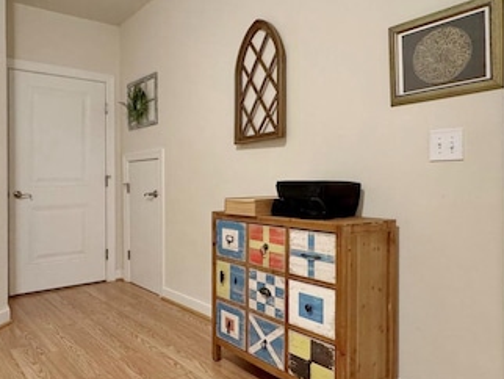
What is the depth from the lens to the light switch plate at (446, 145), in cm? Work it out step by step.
Opposite edges: (428, 145), (463, 145)
True size parallel to the image plane ≈ 12.7 cm
Apparent size = 463 - 428 = 35 px
Focal length ≈ 380 px
Distance = focal length · true size / apparent size = 380 · 12.7 / 35 = 137.9 cm
